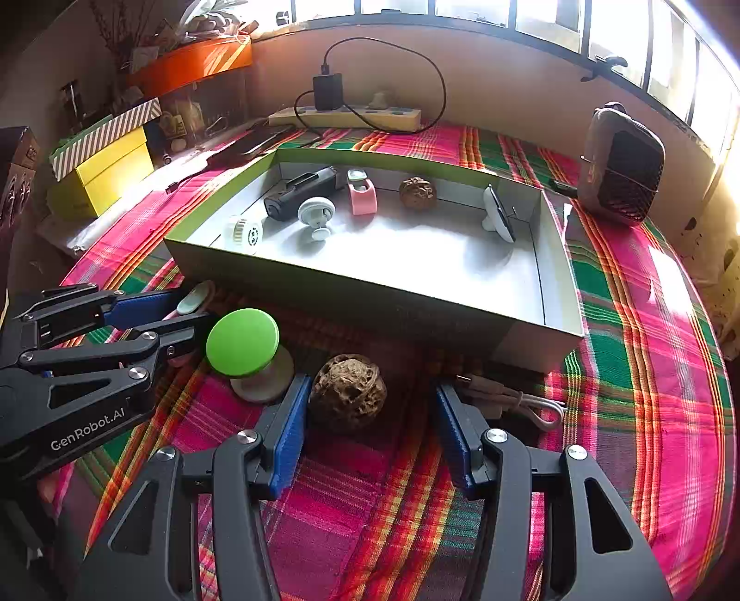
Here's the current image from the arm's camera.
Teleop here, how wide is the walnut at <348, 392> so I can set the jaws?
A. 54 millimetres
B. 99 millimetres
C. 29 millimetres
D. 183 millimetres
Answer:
C
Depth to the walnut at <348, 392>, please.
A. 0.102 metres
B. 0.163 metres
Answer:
A
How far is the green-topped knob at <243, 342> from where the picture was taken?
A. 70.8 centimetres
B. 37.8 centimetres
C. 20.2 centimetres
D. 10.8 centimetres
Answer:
D
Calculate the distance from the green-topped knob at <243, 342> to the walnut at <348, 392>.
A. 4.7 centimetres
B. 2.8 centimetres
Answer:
A
